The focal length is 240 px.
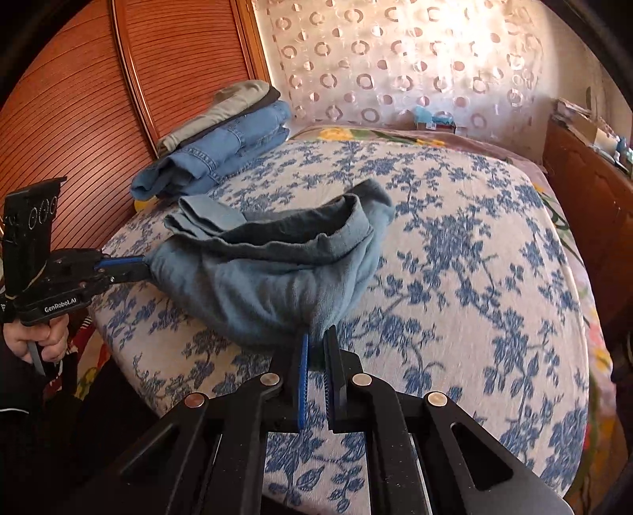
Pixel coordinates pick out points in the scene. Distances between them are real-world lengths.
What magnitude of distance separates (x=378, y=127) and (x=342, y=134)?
0.750m

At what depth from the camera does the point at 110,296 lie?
0.813 feet

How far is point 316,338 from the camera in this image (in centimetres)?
12.1

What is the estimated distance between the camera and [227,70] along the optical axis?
97.5 cm

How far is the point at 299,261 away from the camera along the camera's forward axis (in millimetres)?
151

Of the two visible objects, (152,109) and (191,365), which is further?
(152,109)

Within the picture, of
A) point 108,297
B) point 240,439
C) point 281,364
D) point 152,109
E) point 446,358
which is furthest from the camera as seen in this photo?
point 152,109

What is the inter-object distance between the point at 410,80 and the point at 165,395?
2.045 meters

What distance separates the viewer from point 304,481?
102mm

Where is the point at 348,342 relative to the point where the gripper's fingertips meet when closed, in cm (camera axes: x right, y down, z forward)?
(2.4, 1.1, 3.0)

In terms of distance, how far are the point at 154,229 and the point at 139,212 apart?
0.462 ft

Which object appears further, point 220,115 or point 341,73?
point 341,73

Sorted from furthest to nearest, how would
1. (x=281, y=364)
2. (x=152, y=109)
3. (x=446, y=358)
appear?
(x=152, y=109), (x=446, y=358), (x=281, y=364)

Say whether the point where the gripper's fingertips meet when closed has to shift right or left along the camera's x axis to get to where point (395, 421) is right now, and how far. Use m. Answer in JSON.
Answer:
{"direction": "right", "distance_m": 0.022}

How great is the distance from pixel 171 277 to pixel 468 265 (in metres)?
0.245

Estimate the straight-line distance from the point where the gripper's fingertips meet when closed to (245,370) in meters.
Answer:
0.063

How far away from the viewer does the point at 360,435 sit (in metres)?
0.116

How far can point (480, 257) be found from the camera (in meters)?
0.183

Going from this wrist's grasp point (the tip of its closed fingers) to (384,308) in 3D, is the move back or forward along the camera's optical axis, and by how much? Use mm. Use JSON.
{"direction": "forward", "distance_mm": 42}

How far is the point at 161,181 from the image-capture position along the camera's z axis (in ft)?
1.088

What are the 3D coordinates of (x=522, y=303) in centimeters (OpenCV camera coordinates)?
(16.7, 2.6, 14.4)

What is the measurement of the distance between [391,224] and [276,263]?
0.426 ft

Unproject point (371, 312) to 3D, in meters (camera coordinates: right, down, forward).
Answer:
(0.043, 0.029, 0.171)

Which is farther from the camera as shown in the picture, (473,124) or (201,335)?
(473,124)

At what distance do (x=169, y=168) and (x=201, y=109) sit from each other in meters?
0.898

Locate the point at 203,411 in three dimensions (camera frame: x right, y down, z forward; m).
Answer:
(-0.032, 0.042, 0.062)

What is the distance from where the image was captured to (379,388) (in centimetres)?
7.3
